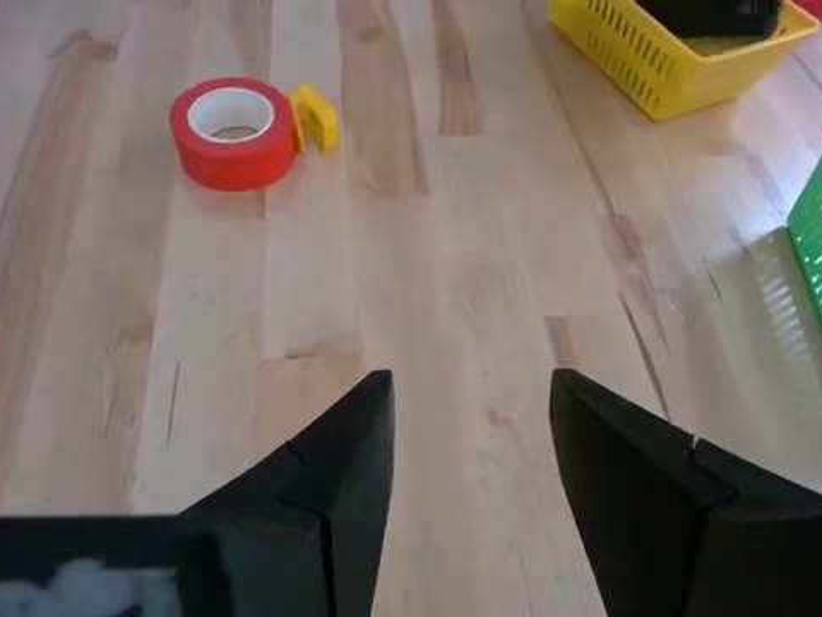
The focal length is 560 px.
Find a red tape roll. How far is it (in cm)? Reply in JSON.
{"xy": [235, 163], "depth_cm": 27.6}
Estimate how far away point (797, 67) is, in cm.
42.1
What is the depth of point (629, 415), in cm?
8.3
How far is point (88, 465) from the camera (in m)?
0.21
